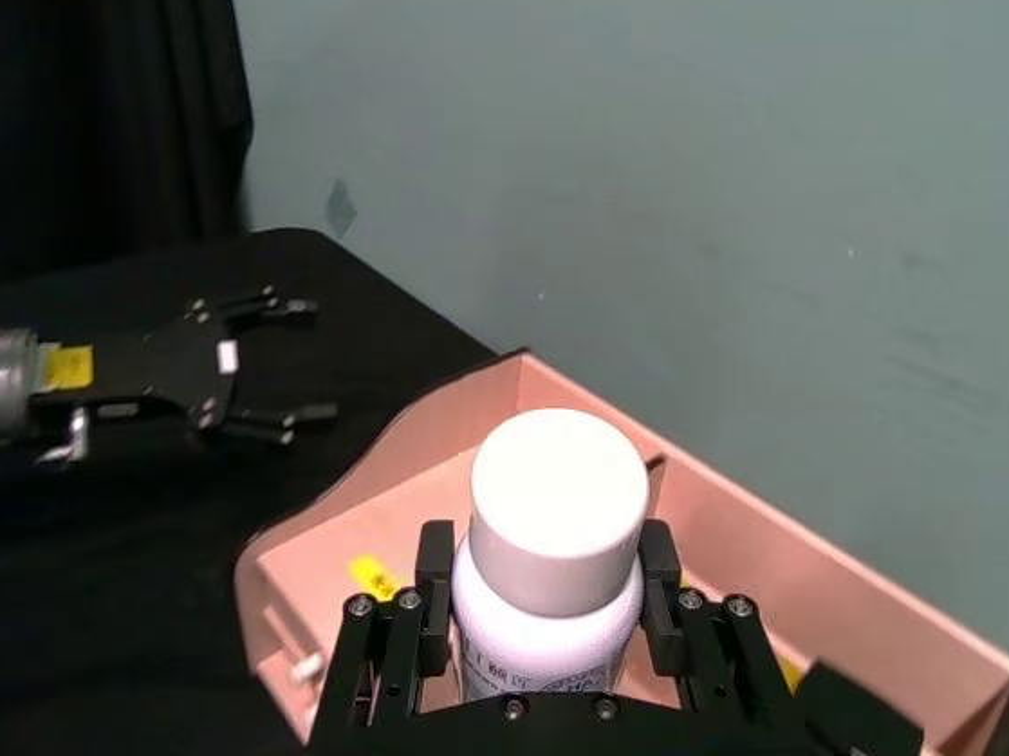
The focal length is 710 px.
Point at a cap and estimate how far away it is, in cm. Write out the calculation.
Pixel: (558, 475)
Endpoints: (555, 616), (562, 409)
Size in pixels = sqrt((562 - 555)**2 + (616 - 409)**2) = 207 px
Real size ~ 4.0 cm
Depth = focal length * real size / size in pixels = 710 * 4.0 / 207 = 13.7 cm
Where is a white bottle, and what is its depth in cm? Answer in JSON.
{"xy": [546, 574], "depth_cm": 12.6}
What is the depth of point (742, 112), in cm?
43.5
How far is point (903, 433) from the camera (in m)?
0.417
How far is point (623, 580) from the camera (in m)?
0.138
